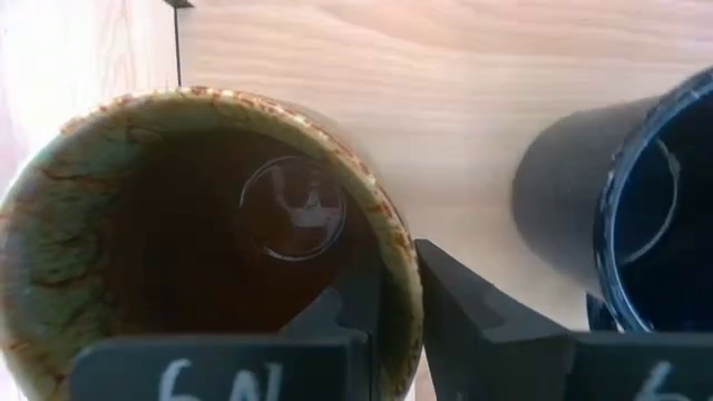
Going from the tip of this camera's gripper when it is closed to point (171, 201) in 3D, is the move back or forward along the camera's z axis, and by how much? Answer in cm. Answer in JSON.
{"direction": "forward", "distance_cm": 2.8}

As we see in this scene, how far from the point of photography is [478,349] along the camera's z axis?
0.07 meters

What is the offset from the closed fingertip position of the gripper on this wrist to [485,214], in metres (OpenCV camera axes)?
(0.061, -0.009, 0.091)

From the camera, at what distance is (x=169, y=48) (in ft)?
0.76

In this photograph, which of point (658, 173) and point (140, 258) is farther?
point (658, 173)

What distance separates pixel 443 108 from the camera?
0.20m

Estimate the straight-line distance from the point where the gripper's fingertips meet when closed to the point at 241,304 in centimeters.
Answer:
7.1

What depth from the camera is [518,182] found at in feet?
0.64

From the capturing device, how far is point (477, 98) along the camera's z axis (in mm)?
193

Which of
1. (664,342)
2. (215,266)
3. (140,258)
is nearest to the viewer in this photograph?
(664,342)

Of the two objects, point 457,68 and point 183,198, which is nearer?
point 183,198

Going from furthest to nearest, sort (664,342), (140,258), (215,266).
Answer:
(215,266) > (140,258) > (664,342)

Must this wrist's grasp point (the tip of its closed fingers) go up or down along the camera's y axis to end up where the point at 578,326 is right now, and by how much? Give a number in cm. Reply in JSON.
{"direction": "down", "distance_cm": 5.5}

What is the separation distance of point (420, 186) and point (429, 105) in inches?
1.74

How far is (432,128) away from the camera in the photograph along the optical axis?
0.645 ft

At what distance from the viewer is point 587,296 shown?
0.20m

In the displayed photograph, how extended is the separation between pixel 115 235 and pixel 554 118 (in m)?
0.20

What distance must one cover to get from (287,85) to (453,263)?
146 millimetres

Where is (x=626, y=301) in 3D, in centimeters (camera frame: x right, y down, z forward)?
(8.4, 3.2, 11.2)

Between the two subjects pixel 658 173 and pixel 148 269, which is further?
pixel 658 173

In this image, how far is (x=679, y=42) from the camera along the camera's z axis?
0.602 ft

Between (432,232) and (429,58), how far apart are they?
94 mm

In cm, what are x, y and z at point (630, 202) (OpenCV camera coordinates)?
(14.4, 0.3, 18.8)

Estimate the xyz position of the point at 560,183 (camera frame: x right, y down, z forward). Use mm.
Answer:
(92, -6, 162)

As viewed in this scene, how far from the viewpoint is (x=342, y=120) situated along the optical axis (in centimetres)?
19.9
